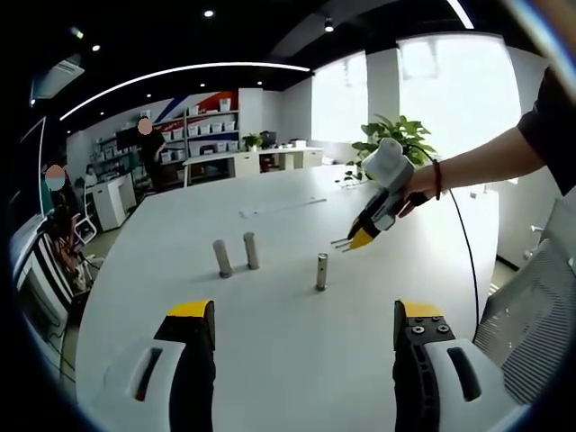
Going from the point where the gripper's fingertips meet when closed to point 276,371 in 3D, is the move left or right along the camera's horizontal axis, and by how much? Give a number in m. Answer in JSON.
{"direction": "left", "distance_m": 0.030}

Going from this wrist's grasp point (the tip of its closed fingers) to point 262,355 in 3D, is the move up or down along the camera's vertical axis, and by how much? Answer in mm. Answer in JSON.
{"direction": "down", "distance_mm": 101}

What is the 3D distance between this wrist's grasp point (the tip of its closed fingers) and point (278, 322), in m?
0.140

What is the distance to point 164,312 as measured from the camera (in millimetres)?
212

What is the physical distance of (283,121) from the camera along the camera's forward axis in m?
5.222

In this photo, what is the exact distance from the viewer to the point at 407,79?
74.83 inches

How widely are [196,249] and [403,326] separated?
0.417 m

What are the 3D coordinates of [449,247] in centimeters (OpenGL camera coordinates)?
(37.1, -7.1, -36.3)

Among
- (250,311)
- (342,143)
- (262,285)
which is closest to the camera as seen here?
(250,311)

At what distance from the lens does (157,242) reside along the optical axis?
397 mm

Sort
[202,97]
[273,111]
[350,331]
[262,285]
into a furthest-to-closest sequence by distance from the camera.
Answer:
[273,111]
[202,97]
[262,285]
[350,331]

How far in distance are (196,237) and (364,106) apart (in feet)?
11.352

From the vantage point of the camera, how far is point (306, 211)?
575mm

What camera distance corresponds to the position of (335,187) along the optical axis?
82.2cm

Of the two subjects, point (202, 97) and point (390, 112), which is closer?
point (390, 112)

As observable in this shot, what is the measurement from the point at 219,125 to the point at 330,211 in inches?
196.45

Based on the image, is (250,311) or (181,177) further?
(181,177)

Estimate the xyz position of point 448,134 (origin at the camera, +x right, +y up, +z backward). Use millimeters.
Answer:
(1884, 1078, -1690)

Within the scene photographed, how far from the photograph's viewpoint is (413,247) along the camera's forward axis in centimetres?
37.9

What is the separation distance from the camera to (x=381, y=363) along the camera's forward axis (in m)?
0.160

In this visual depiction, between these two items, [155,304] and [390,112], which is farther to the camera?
[390,112]

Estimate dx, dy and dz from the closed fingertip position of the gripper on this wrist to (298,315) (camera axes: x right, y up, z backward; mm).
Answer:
(-6, -73, -122)

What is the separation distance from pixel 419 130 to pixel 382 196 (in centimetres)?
67.2

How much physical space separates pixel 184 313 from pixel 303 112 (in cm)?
508.8

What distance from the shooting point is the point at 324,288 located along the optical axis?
28.6 cm

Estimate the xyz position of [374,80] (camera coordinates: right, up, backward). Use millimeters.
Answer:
(1222, 2277, -2335)

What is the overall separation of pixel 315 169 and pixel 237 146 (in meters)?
4.258
